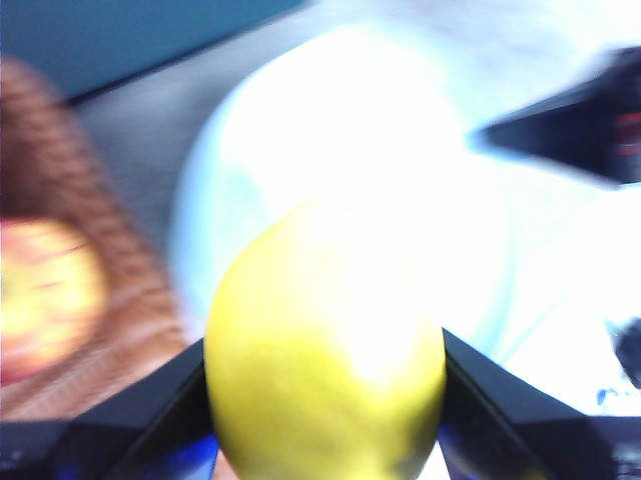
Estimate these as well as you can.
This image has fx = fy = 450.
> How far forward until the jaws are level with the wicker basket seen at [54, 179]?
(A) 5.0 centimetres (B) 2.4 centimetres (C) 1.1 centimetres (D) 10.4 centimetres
D
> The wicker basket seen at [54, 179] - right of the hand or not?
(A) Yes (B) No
B
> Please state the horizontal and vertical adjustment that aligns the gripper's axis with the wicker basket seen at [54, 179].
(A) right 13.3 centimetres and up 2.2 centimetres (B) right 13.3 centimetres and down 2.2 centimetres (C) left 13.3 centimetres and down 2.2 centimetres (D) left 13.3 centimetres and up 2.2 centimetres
D
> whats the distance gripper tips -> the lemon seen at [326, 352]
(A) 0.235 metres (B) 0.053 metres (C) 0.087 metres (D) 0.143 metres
B
